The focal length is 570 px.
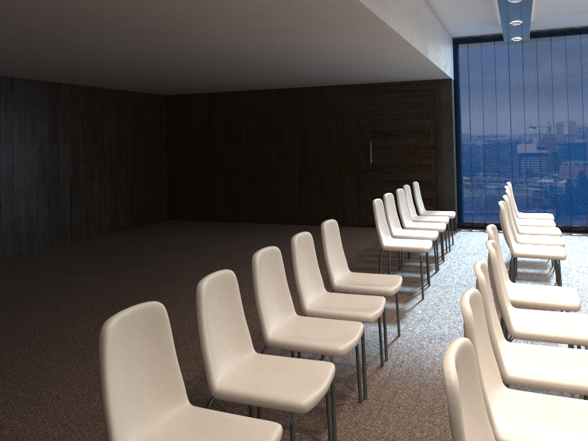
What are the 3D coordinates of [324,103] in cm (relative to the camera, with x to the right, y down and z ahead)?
(55, -204, 985)

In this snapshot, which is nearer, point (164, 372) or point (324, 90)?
point (164, 372)

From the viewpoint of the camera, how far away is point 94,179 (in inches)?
366

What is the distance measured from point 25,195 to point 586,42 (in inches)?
337

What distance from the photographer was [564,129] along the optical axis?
8.79m

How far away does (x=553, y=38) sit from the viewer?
861cm

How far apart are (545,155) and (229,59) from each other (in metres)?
5.37

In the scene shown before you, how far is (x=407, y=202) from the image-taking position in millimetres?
7360

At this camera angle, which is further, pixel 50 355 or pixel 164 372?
pixel 50 355

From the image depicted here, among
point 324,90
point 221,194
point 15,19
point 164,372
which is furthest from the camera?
point 221,194

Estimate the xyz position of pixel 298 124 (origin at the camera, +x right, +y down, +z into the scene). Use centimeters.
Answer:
(8, -171, 1009)

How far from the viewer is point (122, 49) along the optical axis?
18.1 feet

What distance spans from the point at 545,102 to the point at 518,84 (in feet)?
1.62

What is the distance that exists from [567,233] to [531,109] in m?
1.97

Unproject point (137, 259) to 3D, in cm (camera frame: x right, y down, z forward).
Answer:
(-204, 50, 758)

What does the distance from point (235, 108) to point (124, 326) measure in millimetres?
8729

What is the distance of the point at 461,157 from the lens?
9388 millimetres

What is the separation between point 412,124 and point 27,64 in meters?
5.90

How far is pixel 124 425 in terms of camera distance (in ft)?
6.87

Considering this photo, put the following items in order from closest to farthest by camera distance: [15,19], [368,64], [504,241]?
[15,19] → [368,64] → [504,241]

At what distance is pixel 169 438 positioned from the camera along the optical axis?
7.15 ft

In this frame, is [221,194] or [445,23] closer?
[445,23]

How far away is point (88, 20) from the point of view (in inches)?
164
